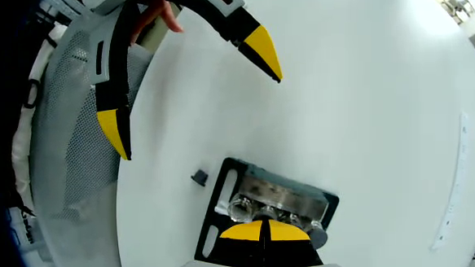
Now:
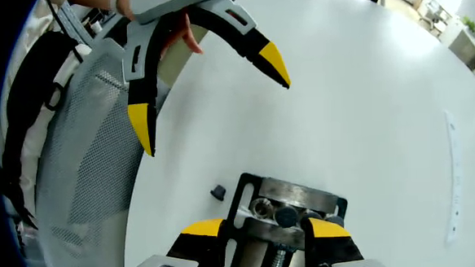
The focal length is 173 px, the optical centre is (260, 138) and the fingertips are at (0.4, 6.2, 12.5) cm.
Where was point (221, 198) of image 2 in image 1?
[202, 184]
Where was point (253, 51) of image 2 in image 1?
[238, 37]
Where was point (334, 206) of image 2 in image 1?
[322, 212]
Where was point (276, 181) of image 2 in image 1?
[260, 178]
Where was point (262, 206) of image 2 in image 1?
[241, 206]
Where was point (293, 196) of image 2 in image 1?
[277, 198]
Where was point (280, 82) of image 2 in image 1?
[270, 75]
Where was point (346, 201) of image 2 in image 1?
[338, 199]
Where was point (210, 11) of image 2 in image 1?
out of view
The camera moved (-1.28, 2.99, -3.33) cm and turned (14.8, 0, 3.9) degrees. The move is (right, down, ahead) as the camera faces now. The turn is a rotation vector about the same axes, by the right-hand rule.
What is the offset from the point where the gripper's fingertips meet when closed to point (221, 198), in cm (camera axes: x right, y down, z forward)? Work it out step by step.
Same point in image 1: (202, 184)
Lens distortion: small
Without the rotation = (202, 184) rotated by (-14.8, 0, -3.9) degrees = (201, 241)
Shift in y = 241 - 198 = 43 px
Pixels from centre = 241 - 138 = 103 px
Depth = (focal length · move down - pixels from centre · move ahead) / shift = (173 · 2.99 - 103 · (-3.33)) / 43 = (517.27 - (-342.99)) / 43 = 860.26 / 43 = 20.0 cm
Right of the camera ≈ -4.8 cm
Down from the camera ≈ 7.4 cm
From the fingertips = (right, down, depth) - fingertips = (-4.8, 7.4, 20.0) - (0.4, 6.2, 12.5) = (-5.2, 1.2, 7.5) cm
Would closing now pinch that exact spot? no
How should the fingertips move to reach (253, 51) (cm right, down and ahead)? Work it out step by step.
Same point in image 1: (238, 37)
Lens distortion: too large to triangulate
Depth by eye ≈ 15.3 cm
Right of the camera ≈ -0.6 cm
Down from the camera ≈ -8.4 cm
From the fingertips = (right, down, depth) - fingertips = (-0.6, -8.4, 15.3) - (0.4, 6.2, 12.5) = (-1.0, -14.6, 2.8) cm
Would closing now pinch that exact spot? no
